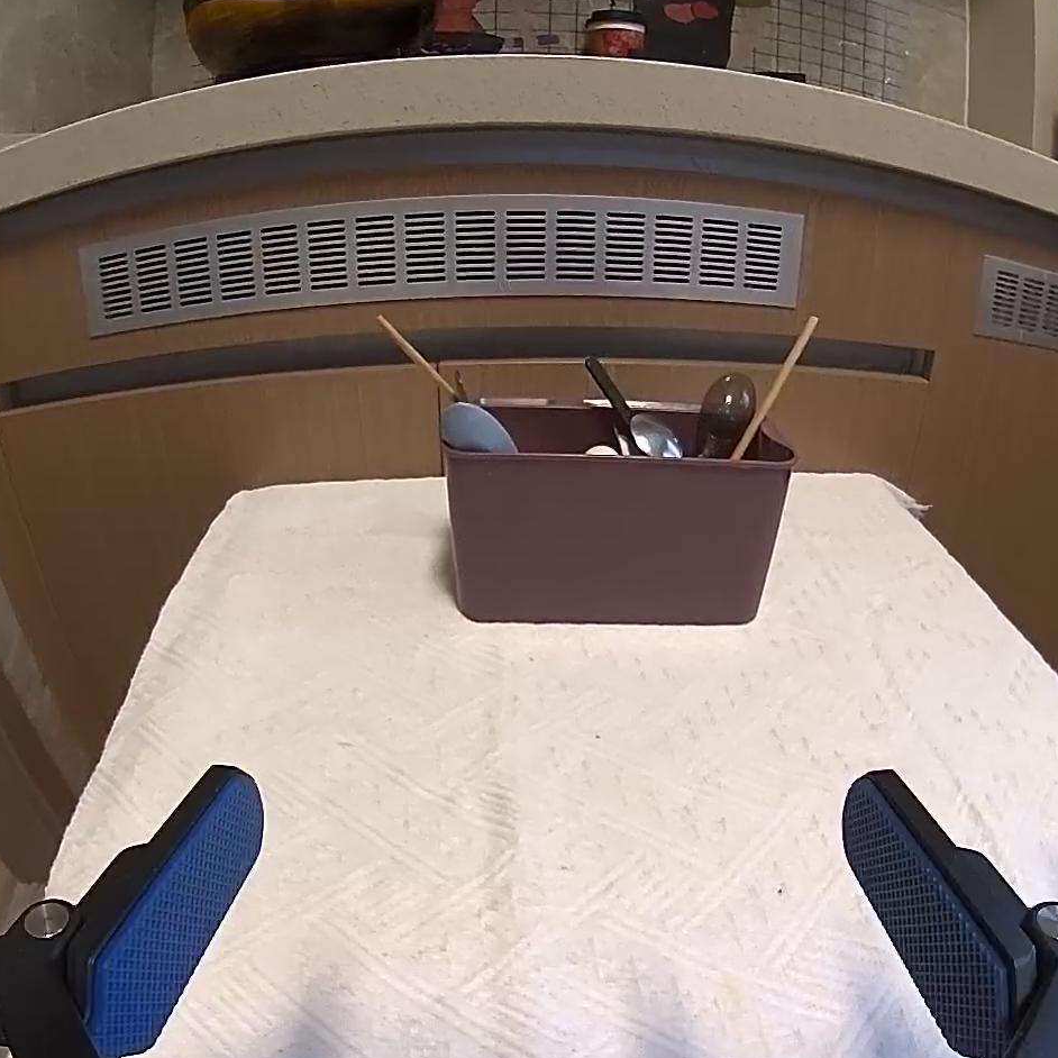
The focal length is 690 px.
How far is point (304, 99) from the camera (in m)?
0.380
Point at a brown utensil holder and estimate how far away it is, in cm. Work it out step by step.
Pixel: (562, 534)
Opposite edges: (450, 509), (781, 518)
Span in pixels = √((781 − 450)² + (518 − 509)²) = 331 px
Physical span ≈ 18.0 cm
Distance from the camera = focal length × physical span / span in pixels = 690 × 18.0 / 331 = 37.5 cm
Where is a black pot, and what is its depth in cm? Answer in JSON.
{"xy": [256, 17], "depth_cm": 46.6}
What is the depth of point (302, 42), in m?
0.508
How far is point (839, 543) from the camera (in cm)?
48.2
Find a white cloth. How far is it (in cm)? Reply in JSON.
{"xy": [549, 975], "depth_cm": 21.7}
